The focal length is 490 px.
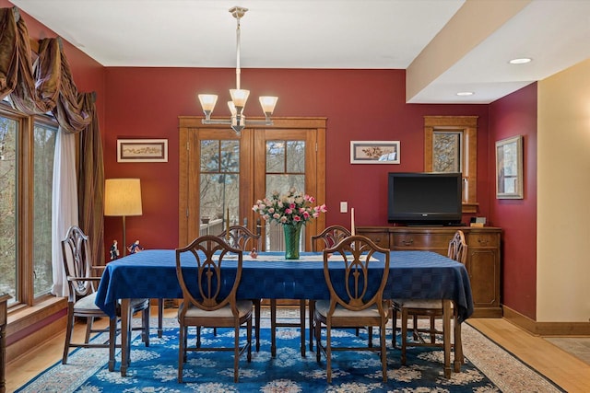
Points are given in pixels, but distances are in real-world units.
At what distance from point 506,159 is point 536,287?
4.56 feet

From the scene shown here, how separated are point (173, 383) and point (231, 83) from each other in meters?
3.57

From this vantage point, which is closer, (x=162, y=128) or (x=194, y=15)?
(x=194, y=15)

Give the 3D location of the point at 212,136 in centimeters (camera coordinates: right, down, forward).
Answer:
(-97, -71, 573)

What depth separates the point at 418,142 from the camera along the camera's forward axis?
5785 mm

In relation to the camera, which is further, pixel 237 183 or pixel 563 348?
pixel 237 183

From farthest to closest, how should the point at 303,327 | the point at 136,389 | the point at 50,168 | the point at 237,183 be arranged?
the point at 237,183 → the point at 50,168 → the point at 303,327 → the point at 136,389

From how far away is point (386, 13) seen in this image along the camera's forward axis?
4.04 m

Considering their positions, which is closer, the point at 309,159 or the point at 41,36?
the point at 41,36

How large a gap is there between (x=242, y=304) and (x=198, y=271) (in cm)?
46

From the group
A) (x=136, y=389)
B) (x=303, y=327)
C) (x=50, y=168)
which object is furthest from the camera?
(x=50, y=168)

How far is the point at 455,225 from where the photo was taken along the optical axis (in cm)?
552

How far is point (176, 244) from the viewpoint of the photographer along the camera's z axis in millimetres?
5762

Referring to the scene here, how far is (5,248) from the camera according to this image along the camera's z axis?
13.1 ft

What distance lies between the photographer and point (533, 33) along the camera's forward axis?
3262mm

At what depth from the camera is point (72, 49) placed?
4914mm

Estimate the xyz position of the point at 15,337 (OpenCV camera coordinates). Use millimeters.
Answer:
(-2202, 1110, 3830)

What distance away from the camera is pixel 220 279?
3.40 metres

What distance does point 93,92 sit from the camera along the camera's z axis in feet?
17.0

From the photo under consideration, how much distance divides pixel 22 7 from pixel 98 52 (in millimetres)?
1254

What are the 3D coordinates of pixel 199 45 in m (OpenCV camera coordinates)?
(-0.97, -1.54, 4.95)

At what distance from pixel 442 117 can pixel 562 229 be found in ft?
6.14

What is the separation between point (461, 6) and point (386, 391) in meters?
2.95
